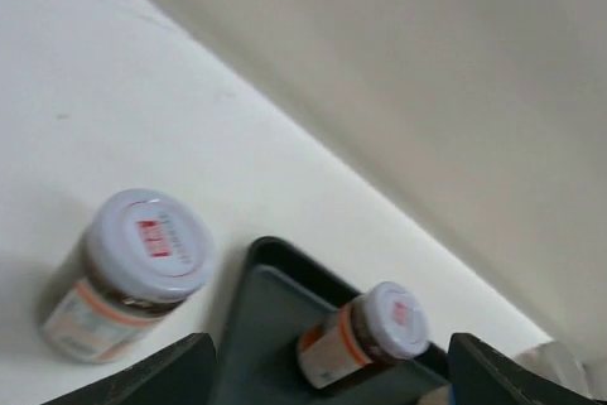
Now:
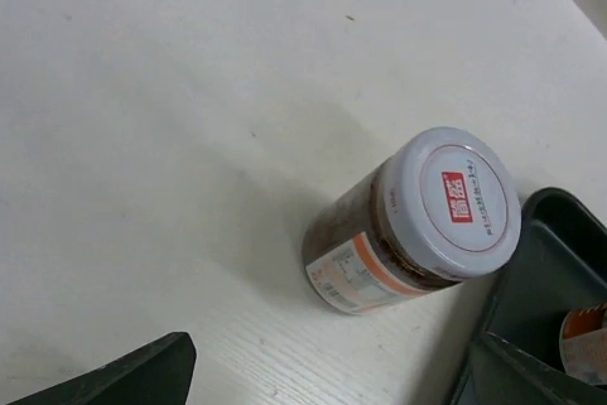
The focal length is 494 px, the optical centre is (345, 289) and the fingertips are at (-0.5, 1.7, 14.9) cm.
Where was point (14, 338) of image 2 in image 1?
out of view
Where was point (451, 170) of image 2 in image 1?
[146, 220]
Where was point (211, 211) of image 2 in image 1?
out of view
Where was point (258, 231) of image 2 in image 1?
out of view
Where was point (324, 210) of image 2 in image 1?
[53, 274]
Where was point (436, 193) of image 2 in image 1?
[135, 237]
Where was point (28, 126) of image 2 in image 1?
out of view
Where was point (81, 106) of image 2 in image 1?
out of view
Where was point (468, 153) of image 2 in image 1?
[161, 206]
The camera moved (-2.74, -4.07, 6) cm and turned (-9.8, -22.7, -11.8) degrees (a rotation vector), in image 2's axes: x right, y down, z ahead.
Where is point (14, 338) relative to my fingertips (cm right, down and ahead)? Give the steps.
In image 1: out of view, so can't triangulate
Depth by eye ≈ 19.2 cm
Right of the camera = (x - centre x) × depth / focal length = (14 - 345) × 19.2 / 494 = -12.9 cm
Down from the camera = (y - centre y) × depth / focal length = (338 - 289) × 19.2 / 494 = 1.9 cm
From the fingertips = (right, down, depth) - fingertips = (-12.9, 1.9, 19.2) - (-0.5, 1.7, 14.9) = (-12.4, 0.2, 4.3) cm
Would the fingertips close on that exact spot? no
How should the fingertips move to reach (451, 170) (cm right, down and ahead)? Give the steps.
In image 1: (146, 220)
Lens distortion: small
Without the rotation = (146, 220) rotated by (9.8, 22.7, 11.8) degrees = (373, 119)
Disparity in x = 373 - 451 = -78 px
Pixels from centre = 373 - 345 = 28 px
Depth = (focal length × move right - pixels from centre × move ahead) / disparity = (494 × (-2.74) - 28 × 6) / (-78) = (-1353.56 - 168) / (-78) = -1521.56 / (-78) = 19.5 cm
Right of the camera = (x - centre x) × depth / focal length = (451 - 345) × 19.5 / 494 = 4.2 cm
Down from the camera = (y - centre y) × depth / focal length = (170 - 289) × 19.5 / 494 = -4.7 cm
From the fingertips = (right, down, depth) - fingertips = (4.2, -4.7, 19.5) - (-0.5, 1.7, 14.9) = (4.7, -6.4, 4.6) cm
Would the fingertips close on that exact spot? no
